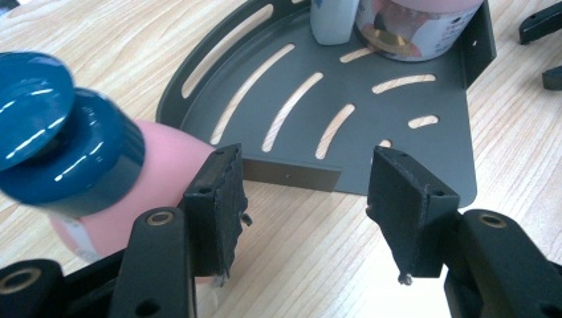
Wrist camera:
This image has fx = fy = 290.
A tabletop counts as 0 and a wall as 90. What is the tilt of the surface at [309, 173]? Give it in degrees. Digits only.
87
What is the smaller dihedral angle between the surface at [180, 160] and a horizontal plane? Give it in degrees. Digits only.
62
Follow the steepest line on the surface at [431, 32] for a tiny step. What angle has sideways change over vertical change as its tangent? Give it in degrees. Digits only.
4
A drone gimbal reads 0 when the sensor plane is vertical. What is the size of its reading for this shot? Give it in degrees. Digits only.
66
